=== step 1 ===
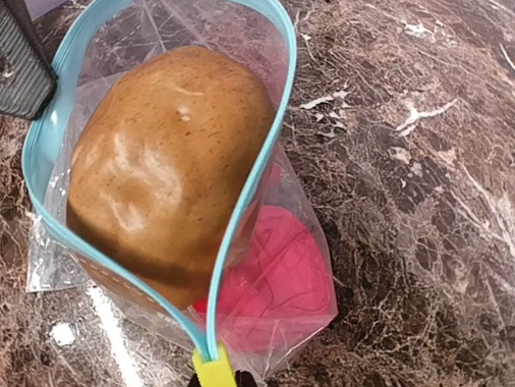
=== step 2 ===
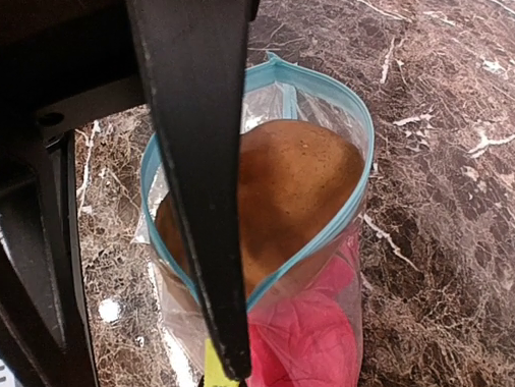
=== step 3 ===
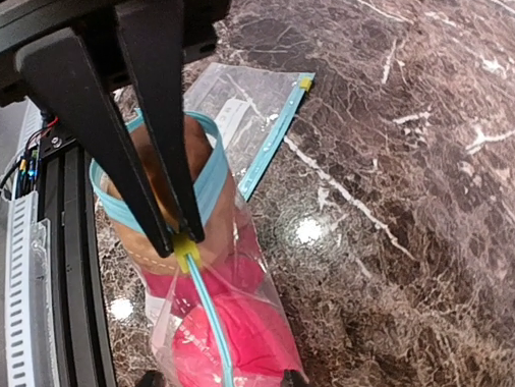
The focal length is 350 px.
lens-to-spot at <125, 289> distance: 26.8 centimetres
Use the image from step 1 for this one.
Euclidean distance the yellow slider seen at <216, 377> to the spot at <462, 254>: 17.3 centimetres
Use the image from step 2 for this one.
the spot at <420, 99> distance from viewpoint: 29.9 centimetres
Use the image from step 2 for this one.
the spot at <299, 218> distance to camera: 10.6 centimetres
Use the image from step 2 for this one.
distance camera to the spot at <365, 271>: 22.7 centimetres
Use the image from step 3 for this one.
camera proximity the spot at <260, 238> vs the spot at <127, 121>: the spot at <260, 238>
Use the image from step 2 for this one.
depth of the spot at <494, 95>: 28.7 centimetres
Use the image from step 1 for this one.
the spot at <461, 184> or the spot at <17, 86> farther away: the spot at <461, 184>
